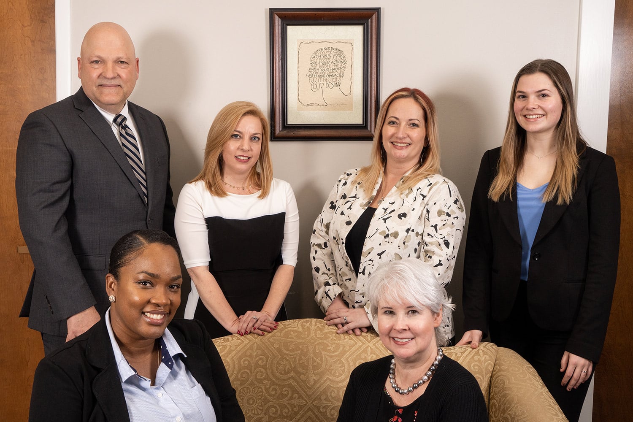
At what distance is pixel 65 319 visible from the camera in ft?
6.73

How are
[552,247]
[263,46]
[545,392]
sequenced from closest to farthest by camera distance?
[545,392]
[552,247]
[263,46]

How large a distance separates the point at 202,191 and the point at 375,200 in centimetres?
75

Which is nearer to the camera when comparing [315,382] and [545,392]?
[545,392]

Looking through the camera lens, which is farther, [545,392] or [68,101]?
[68,101]

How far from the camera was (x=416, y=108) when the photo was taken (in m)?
2.34

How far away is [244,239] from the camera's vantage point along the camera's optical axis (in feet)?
7.64

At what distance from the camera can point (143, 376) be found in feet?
4.84

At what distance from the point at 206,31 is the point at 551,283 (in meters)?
2.07

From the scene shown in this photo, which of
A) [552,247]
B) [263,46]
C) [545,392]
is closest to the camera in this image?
[545,392]

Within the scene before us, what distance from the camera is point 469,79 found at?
9.50 ft

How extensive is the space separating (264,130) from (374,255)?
749mm

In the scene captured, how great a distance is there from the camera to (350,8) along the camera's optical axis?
284 cm

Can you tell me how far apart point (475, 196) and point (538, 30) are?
3.65 ft

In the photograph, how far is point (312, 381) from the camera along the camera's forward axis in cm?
212

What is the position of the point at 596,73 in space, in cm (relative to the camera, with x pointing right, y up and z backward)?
(144, 71, -282)

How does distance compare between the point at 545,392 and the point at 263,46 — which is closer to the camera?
the point at 545,392

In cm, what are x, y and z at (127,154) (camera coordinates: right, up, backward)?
(-79, 24, -228)

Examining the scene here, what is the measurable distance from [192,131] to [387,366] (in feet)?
5.86

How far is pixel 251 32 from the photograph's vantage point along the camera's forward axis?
288cm

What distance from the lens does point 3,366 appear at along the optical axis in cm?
293

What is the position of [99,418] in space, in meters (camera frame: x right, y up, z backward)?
(-0.53, -0.51, -1.34)

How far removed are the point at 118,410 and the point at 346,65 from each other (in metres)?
2.07
